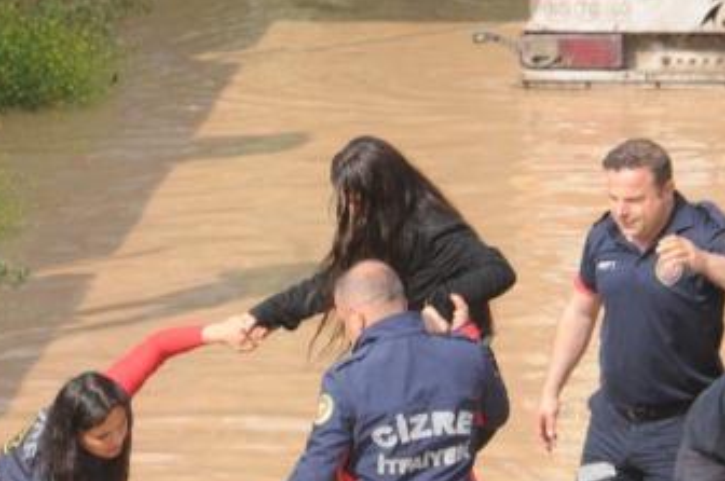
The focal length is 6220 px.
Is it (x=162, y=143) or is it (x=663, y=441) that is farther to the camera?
(x=162, y=143)

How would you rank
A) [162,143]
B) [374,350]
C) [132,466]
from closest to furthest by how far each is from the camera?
[374,350]
[132,466]
[162,143]

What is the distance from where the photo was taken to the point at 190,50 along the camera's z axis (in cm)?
3570

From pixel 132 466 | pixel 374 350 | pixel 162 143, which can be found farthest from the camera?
pixel 162 143

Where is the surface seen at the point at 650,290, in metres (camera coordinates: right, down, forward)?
(0.87, 0.15, 18.82)

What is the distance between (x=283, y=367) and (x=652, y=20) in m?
8.35

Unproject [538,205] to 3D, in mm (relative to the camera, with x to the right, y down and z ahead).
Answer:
(808, -159, 28595)

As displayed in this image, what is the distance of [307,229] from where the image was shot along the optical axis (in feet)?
92.3

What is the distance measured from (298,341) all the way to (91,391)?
8.08 meters

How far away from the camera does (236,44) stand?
118 feet

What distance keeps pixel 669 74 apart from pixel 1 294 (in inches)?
282

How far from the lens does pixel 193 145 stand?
103ft

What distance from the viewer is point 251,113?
108 ft

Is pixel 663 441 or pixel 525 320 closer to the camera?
pixel 663 441

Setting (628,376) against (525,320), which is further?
(525,320)

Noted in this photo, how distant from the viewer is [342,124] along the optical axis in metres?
32.2

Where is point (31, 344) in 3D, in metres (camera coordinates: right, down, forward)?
(-1.31, 0.41, 24.52)

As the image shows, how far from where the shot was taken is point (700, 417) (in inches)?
732

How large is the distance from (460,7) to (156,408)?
585 inches

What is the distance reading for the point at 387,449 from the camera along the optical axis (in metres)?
16.4

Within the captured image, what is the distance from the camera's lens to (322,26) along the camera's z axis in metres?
36.8

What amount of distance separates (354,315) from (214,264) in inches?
407

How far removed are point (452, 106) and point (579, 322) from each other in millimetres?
13382
